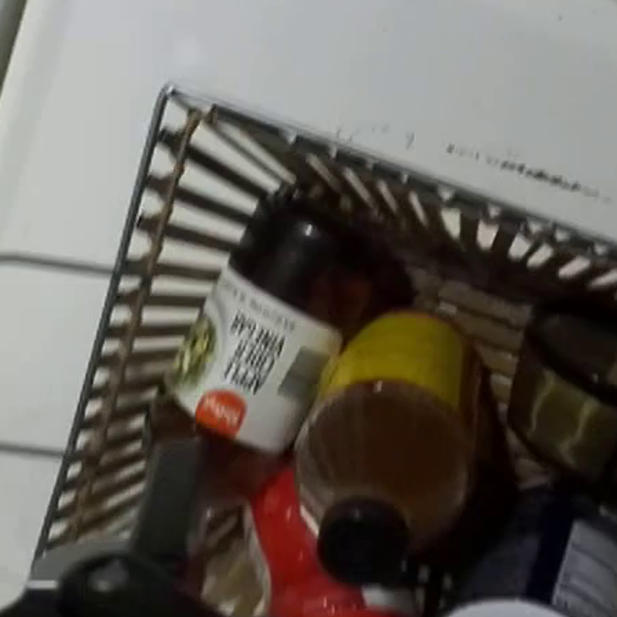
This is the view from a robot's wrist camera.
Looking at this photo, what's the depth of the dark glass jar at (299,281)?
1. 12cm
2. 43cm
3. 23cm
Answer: 2.
